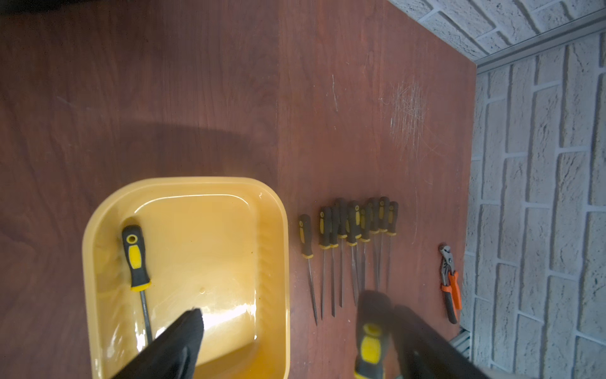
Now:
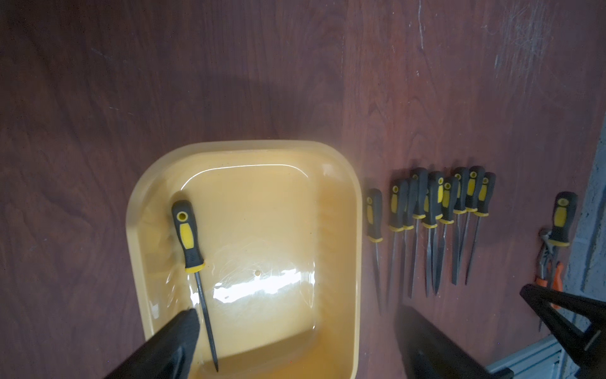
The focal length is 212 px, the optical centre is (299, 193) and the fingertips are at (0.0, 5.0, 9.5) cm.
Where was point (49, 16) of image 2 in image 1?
[19, 71]
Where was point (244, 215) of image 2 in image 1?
[191, 238]
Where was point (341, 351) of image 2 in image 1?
[277, 359]
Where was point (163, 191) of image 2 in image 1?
[114, 217]
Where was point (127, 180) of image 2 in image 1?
[79, 207]
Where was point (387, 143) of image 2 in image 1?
[314, 178]
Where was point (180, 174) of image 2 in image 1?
[132, 202]
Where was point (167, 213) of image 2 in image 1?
[117, 236]
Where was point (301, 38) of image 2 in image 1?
[243, 99]
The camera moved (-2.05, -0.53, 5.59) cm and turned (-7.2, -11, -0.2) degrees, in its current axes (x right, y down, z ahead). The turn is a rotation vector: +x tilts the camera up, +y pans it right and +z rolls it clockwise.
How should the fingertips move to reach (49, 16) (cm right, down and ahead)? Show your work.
Match in image 1: (19, 71)
Lens distortion: small
Without the rotation = (19, 71) rotated by (7.2, 11, 0.2) degrees = (95, 61)
Disparity in x = 95 − 49 = 46 px
Pixels from centre = 95 − 299 = -204 px
Depth = (focal length × move right − pixels from centre × move ahead) ÷ disparity = (212 × (-2.05) − (-204) × 5.59) ÷ 46 = (-434.6 − (-1140.36)) ÷ 46 = 705.76 ÷ 46 = 15.3 cm
Right of the camera ≈ -18.0 cm
Down from the camera ≈ -12.0 cm
Offset = (right, down, depth) − fingertips = (-18.0, -12.0, 15.3) − (0.0, 5.0, 9.5) = (-18.0, -17.0, 5.8) cm
If I closed now, would that point be between the fingertips? no
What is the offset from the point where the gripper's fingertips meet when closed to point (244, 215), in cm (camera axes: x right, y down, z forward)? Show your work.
Match in image 1: (191, 238)
Lens distortion: small
Without the rotation = (191, 238) rotated by (7.2, 11, 0.2) degrees = (240, 208)
Disparity in y = 208 − 215 = -7 px, too small to triangulate
Depth ≈ 21.0 cm
Right of the camera ≈ -5.4 cm
Down from the camera ≈ 2.0 cm
Offset = (right, down, depth) − fingertips = (-5.4, 2.0, 21.0) − (0.0, 5.0, 9.5) = (-5.4, -3.0, 11.5) cm
If I closed now, would that point be between the fingertips? no
